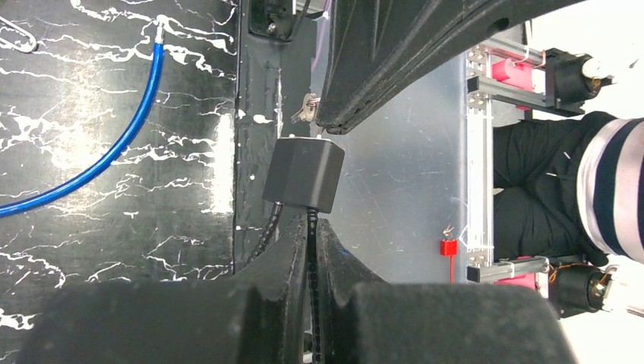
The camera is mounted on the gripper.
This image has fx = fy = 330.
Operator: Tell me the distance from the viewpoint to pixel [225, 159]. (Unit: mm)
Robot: The camera is 477mm from pixel [225, 159].
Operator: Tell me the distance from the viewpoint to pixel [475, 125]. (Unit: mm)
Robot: Its depth is about 730mm.
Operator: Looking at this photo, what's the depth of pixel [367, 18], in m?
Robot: 0.140m from the camera.
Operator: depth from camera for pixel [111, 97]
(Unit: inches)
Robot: The camera is 16.2in from pixel [111, 97].
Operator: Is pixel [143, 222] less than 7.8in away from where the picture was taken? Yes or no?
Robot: No.
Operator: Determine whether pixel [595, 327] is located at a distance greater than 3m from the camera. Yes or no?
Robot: No.
